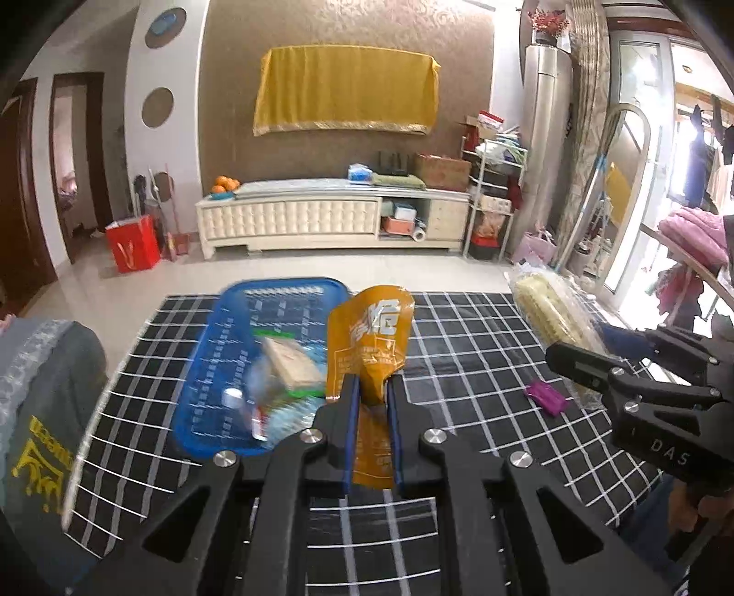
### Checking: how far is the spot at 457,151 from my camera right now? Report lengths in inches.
68.8 inches

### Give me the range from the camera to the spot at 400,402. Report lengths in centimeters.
9.6 centimeters

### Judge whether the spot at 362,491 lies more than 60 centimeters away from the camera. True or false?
false

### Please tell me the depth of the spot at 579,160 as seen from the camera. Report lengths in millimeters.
1356 millimeters

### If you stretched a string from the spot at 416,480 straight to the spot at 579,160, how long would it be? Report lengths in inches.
87.0 inches

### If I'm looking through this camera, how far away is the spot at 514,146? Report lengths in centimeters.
139.3 centimeters

